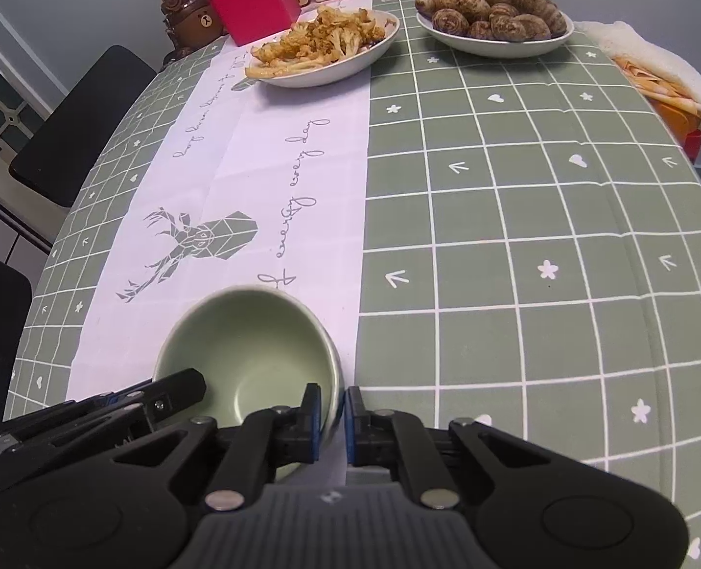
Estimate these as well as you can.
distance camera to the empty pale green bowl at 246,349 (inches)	6.8
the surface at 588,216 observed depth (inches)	8.3
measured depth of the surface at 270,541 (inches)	1.7
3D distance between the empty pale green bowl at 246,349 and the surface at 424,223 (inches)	5.7
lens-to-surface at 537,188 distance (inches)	9.2
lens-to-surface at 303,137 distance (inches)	13.0
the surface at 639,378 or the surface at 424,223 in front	surface at 639,378
